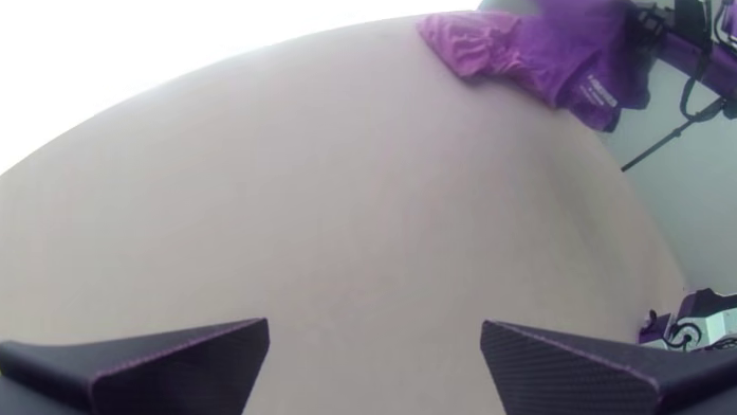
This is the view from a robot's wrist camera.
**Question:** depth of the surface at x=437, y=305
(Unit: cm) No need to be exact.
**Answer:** 35

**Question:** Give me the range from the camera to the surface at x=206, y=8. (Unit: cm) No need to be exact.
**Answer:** 47

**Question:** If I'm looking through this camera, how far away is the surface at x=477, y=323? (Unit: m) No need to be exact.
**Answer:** 0.35

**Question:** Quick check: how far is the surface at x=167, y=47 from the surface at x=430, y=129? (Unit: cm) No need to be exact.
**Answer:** 38

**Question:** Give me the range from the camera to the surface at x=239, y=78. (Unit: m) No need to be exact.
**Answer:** 0.40

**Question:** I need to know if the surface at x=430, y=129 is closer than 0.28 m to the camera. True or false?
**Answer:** false

